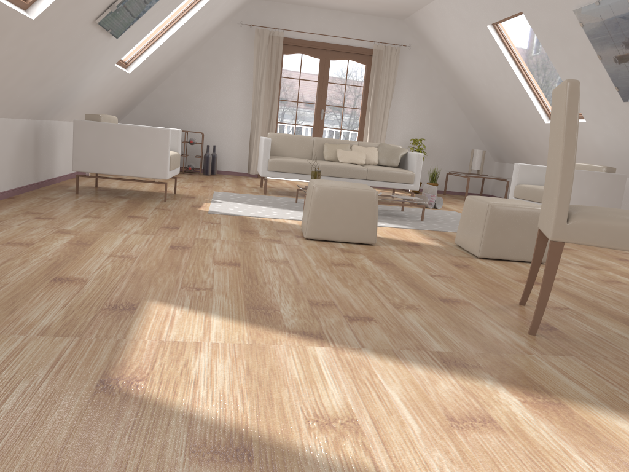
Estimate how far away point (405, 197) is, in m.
5.491
